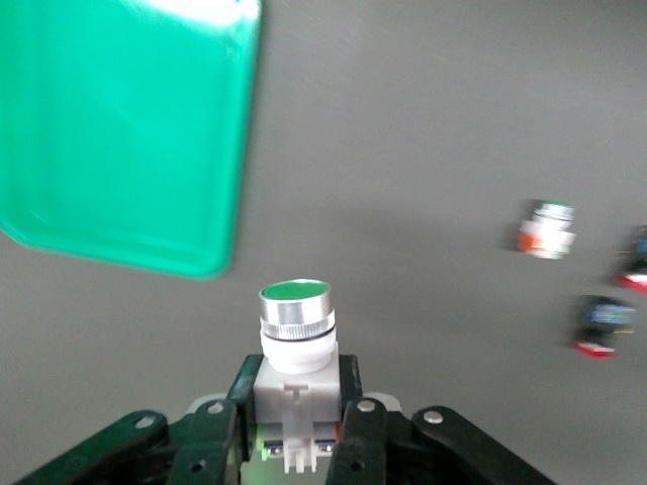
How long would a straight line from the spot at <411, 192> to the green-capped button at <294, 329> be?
13.8 inches.

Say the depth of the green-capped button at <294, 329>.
5.4 inches.

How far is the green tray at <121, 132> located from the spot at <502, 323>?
20.6 inches.

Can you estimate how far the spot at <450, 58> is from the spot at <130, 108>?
13.7 inches.

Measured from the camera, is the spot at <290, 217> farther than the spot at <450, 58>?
Yes.

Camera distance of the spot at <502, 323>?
20.3 inches.

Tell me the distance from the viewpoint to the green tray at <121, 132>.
17.1 inches.

